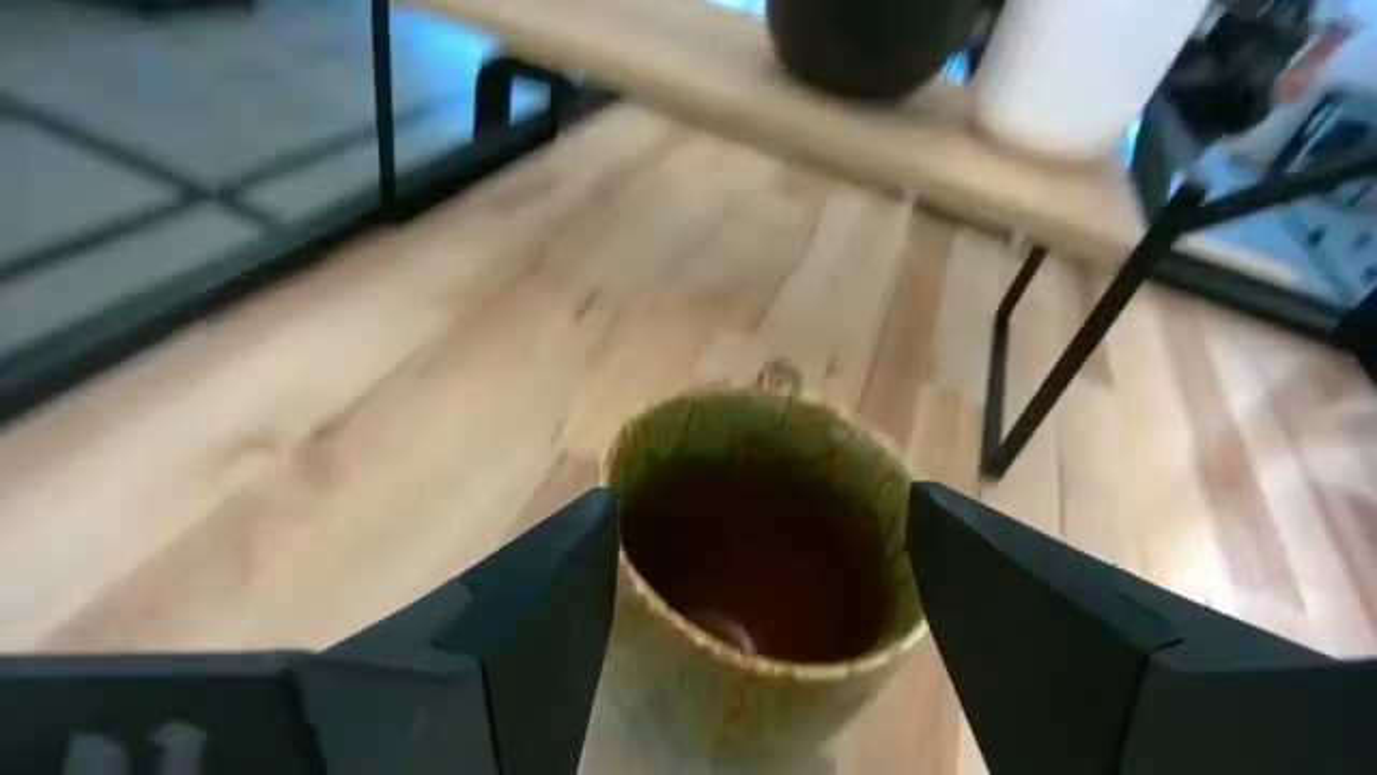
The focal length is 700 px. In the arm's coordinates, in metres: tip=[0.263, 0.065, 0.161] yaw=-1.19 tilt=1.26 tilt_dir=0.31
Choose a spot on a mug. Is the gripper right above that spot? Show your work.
Mug: at (734, 463)
Going straight down, the gripper lands: below the picture
Error right in the picture: about 0.021 m
Error up in the picture: about 0.098 m
Picture right, in the arm's axes = (cos(yaw), sin(yaw)) = (cos(-1.19), sin(-1.19)) = (0.372, -0.928)
Picture up, in the arm's axes = (-sin(yaw), cos(yaw)) = (0.928, 0.372)
Move = error right * picture right + error up * picture up = 0.021 * (0.372, -0.928) + 0.098 * (0.928, 0.372) = (0.099, 0.017) m
New position = tip + move = (0.263, 0.065) + (0.099, 0.017) = (0.362, 0.082) m
Length of the move = sqrt(0.099^2 + 0.017^2) = 0.100 m
Lined up (within 0.02 m)? 0.100 >= 0.02, so no
